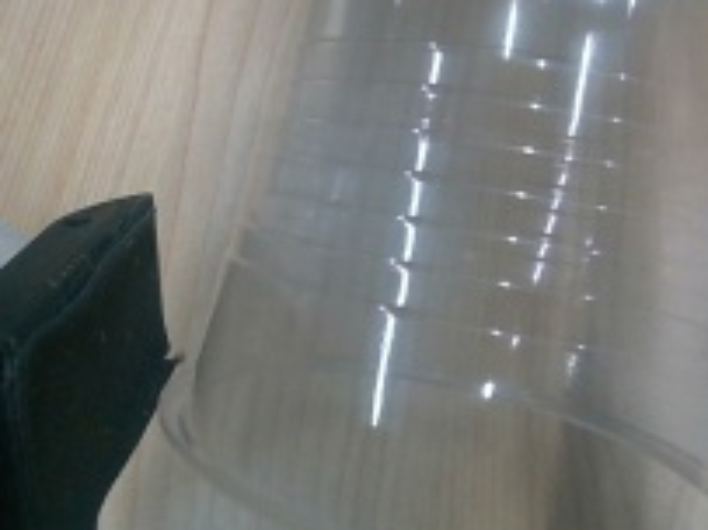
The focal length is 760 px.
For this image, determine the depth of the spot at pixel column 360, row 521. (Unit: millimeters)
Answer:
Maybe 157 mm.
For this image, determine the depth of the spot at pixel column 74, row 388. (Unit: millimeters)
Answer:
Maybe 76 mm.
For this image, determine the depth of the spot at pixel column 54, row 329. (Unit: millimeters)
Answer:
Maybe 72 mm.
For this image, determine the depth of the spot at pixel column 74, row 36. (Unit: millimeters)
Answer:
Maybe 229 mm.
For this image, determine the depth of the spot at pixel column 493, row 451. (Unit: millimeters)
Answer:
Maybe 153 mm.
For this image, determine the depth of the spot at pixel column 542, row 510. (Unit: millimeters)
Answer:
Maybe 143 mm.
Camera distance of the spot at pixel column 566, row 465? (Unit: millimeters)
Answer:
Depth: 147 mm.
What's the as-the-crow-flies distance from the spot at pixel column 566, row 465 to the spot at pixel column 54, row 329? (Unit: millimeters)
Answer:
Roughly 107 mm.
